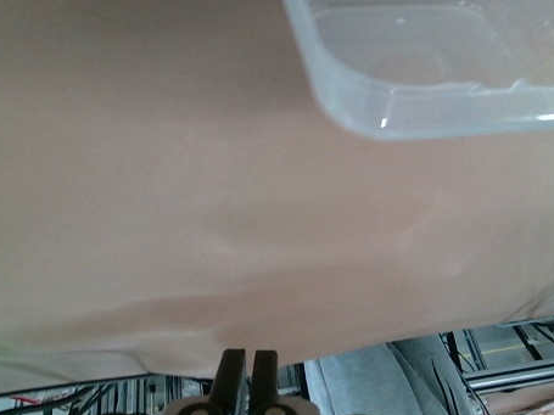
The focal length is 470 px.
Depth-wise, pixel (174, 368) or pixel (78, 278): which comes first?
Pixel (78, 278).
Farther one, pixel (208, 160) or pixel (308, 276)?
Pixel (308, 276).
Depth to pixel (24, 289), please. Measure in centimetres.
43.9 centimeters.
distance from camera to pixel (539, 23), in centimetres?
26.9 centimeters.
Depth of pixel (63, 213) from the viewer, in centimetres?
35.6 centimeters.
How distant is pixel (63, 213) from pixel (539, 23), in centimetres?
34.4 centimeters.
